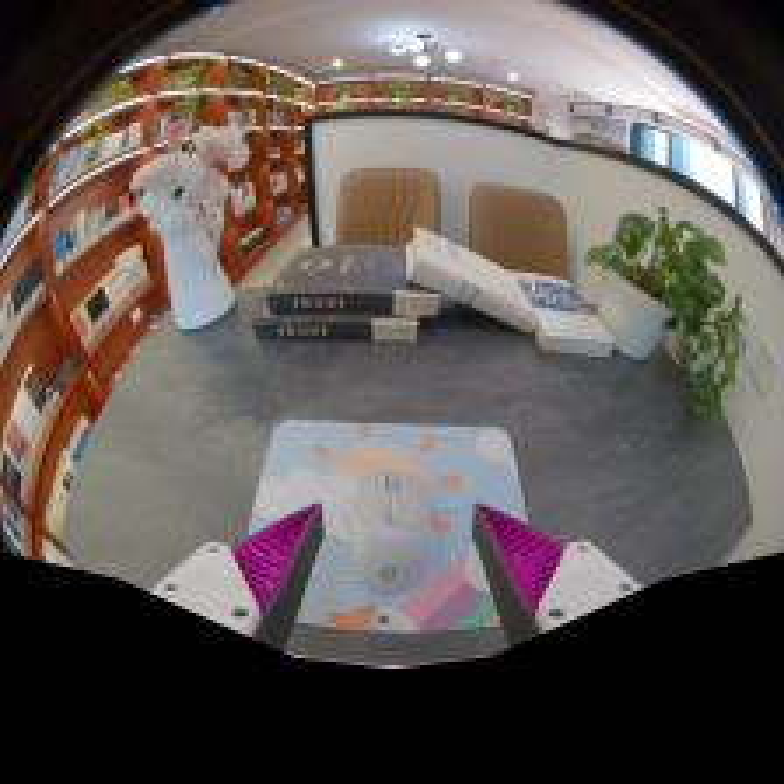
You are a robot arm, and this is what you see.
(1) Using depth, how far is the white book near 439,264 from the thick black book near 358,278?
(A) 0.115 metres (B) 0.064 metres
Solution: (A) 0.115 metres
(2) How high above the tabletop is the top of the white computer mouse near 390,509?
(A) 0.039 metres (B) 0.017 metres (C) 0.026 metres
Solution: (A) 0.039 metres
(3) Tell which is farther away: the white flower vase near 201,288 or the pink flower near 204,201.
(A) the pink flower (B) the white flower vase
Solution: (B) the white flower vase
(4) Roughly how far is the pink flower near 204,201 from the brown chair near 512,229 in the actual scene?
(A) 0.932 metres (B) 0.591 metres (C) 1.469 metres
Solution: (A) 0.932 metres
